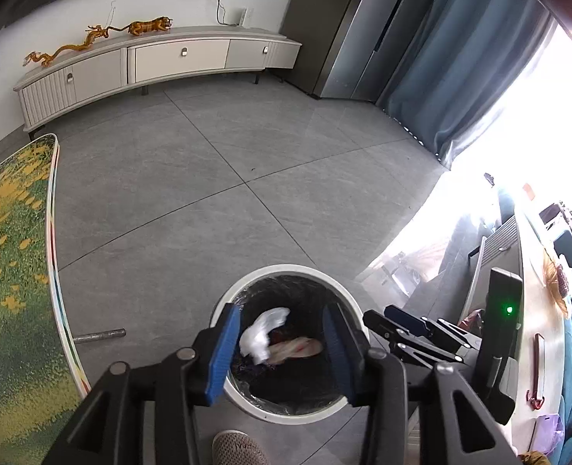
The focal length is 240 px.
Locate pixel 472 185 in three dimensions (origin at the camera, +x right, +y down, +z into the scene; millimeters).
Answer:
(1828, -488, 1760)

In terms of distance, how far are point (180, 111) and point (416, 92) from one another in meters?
1.878

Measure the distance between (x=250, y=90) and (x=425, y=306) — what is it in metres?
1.580

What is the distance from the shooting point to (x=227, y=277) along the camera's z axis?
2.026 ft

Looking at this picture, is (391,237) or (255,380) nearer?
(255,380)

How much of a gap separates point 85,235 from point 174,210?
1.034 ft

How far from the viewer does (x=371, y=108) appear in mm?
1889

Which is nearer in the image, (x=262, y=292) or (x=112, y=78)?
(x=262, y=292)

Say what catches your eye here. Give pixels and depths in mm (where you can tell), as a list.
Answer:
- round white trash bin (285,270): 375 mm
- crumpled clear plastic bag (264,332)
- low TV cabinet (150,63): 865 mm

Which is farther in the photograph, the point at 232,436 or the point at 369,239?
the point at 369,239

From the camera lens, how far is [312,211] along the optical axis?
85.4cm

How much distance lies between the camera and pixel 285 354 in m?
0.405

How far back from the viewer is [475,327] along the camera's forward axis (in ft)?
1.637

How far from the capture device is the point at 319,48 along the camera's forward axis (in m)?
1.285

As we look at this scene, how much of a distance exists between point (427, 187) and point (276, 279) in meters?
1.353

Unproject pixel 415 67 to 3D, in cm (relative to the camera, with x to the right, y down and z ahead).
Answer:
(111.1, -144.6, 144.3)

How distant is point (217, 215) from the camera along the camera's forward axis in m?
0.725

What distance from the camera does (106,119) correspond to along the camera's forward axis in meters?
0.878
